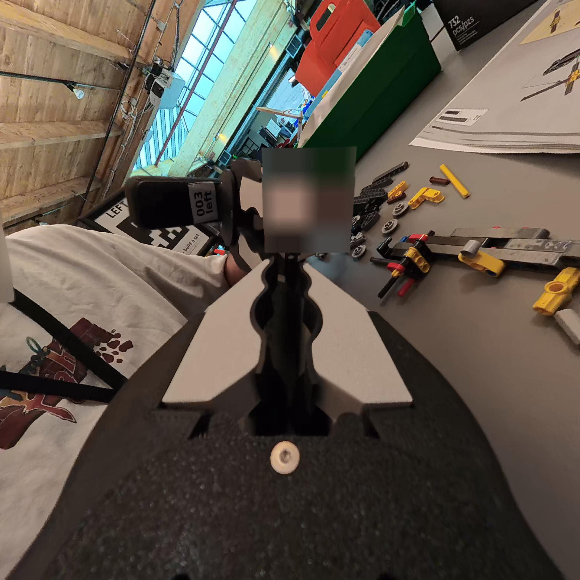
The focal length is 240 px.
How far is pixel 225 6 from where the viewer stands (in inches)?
178.48

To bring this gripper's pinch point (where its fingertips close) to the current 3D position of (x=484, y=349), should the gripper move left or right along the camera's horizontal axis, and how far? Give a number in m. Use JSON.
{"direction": "right", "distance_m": 0.104}

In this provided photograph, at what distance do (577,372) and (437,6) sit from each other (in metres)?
0.532

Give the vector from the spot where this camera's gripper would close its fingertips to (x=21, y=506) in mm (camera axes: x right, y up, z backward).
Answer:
(-210, -185, -39)

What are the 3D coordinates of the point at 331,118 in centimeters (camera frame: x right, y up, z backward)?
(7.5, 30.7, -43.5)

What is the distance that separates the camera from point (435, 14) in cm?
67.5

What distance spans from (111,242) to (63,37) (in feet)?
13.335

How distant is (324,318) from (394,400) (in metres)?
0.036

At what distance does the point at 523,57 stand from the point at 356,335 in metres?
0.368

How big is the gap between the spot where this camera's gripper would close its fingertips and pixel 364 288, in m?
0.116

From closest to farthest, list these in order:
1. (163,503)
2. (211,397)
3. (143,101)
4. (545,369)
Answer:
(163,503) < (211,397) < (545,369) < (143,101)

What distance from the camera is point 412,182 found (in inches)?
11.06

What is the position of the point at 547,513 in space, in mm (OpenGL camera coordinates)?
(90, -78, -85)

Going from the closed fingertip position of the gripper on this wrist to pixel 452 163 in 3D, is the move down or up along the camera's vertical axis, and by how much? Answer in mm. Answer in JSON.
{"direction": "up", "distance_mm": 110}

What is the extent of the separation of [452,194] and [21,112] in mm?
4974

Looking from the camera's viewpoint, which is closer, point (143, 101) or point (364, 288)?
point (364, 288)

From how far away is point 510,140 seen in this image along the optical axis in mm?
186

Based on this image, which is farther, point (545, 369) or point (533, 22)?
point (533, 22)

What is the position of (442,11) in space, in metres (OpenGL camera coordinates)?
(0.226, 0.412, -0.360)

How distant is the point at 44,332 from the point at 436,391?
37.7 cm

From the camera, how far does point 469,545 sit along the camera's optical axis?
0.128 ft

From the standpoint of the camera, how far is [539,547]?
0.041m

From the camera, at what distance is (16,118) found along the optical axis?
302.5 cm

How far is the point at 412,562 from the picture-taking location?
3.8cm

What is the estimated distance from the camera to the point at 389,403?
64 mm

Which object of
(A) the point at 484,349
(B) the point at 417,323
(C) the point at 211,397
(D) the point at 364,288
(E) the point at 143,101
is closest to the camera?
(C) the point at 211,397

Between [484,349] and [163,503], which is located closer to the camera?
[163,503]
